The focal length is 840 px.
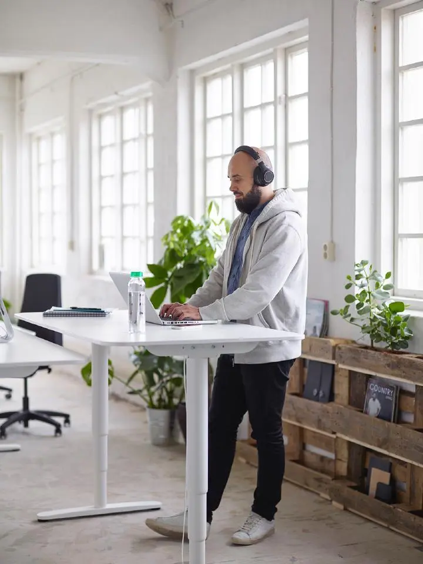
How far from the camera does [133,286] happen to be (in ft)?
10.2

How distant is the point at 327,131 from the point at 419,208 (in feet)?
2.09

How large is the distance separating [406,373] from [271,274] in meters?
0.86

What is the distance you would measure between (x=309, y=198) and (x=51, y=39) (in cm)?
220

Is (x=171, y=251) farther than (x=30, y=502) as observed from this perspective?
Yes

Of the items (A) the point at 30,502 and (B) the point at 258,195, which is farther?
(A) the point at 30,502

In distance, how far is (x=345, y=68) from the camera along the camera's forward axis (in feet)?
13.5

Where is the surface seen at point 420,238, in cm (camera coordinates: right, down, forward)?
(100, -21, 400)

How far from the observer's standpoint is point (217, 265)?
374 centimetres

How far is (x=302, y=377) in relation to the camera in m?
4.45

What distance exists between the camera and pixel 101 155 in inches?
305

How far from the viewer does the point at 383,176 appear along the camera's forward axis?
4.09m

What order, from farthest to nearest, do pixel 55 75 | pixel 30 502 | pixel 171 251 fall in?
pixel 55 75
pixel 171 251
pixel 30 502

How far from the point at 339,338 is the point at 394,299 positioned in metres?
0.37

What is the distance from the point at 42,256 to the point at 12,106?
69.7 inches

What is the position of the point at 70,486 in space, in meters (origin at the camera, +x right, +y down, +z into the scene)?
(-0.74, 1.06, 4.37)

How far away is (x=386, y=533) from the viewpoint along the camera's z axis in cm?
363

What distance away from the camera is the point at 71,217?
806 centimetres

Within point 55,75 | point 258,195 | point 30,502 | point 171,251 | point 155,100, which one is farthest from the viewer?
point 55,75

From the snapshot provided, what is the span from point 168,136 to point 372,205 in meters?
2.25

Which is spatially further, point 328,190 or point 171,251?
point 171,251

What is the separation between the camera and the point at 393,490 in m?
3.80

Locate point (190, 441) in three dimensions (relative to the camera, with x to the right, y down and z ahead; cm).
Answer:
(-7, 56, 295)
